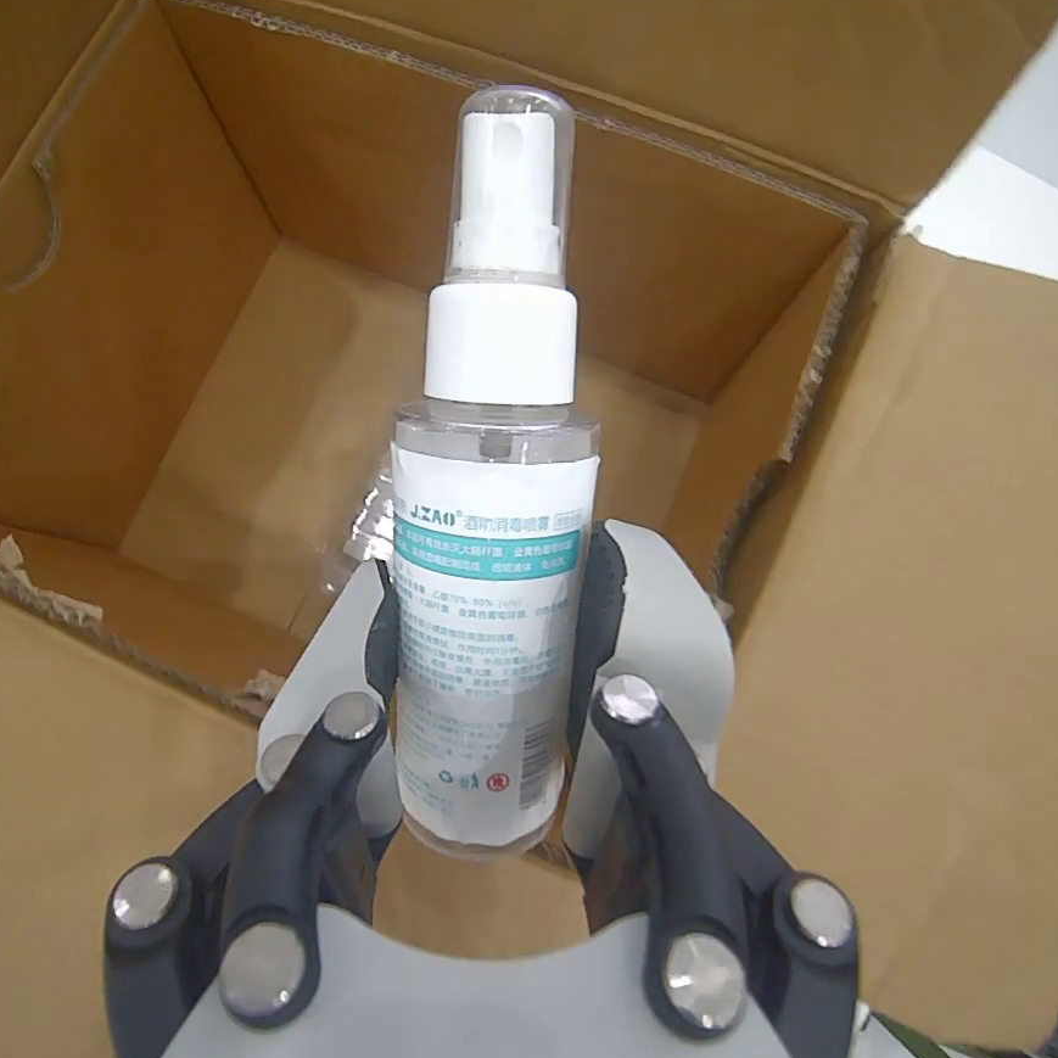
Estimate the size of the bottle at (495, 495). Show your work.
True size ≈ 14.7 cm
Opposite edges: (495, 88), (495, 852)
Size in the image = 852 - 88 = 764 px
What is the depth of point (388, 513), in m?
0.35
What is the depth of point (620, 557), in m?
0.11
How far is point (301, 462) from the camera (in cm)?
35.2
